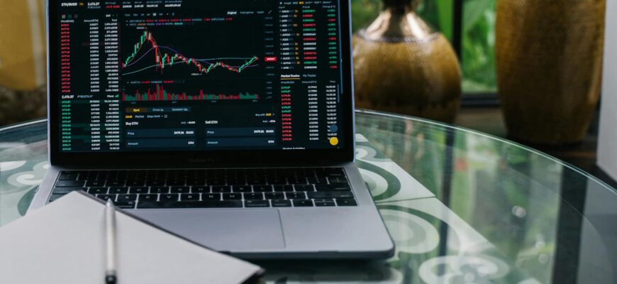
The laptop keyboard at pixel [213, 187] appears at a camera distance of 1020 millimeters.
Seen from the camera, the keyboard key at pixel [191, 204] lies at a depth of 983 millimeters.
Looking through the camera, the spot at pixel [233, 104] is about 1082 millimeters away.
From the keyboard key at pixel [191, 204] to the laptop keyboard at pixel [213, 187] it is 43 millimeters.
The spot at pixel [174, 15] lies at roughly 1081 millimeters from the camera.
